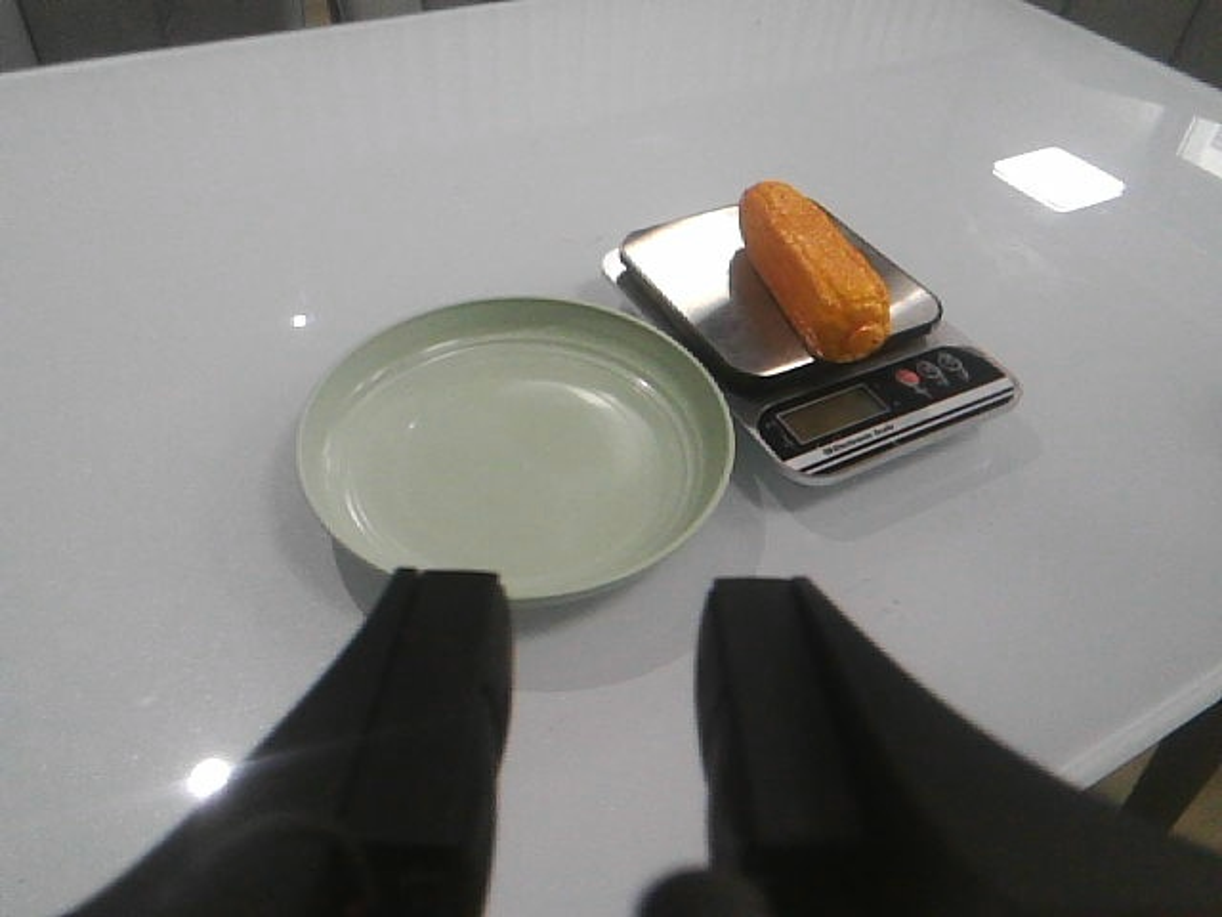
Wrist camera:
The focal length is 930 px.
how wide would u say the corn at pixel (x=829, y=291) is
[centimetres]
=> Approx. 4.4 cm
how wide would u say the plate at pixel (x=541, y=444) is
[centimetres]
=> Approx. 19.5 cm
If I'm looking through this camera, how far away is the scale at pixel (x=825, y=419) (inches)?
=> Approx. 17.8 in
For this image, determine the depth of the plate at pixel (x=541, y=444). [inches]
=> Approx. 17.9 in
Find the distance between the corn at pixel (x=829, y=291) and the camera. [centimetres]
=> Approx. 44.3 cm
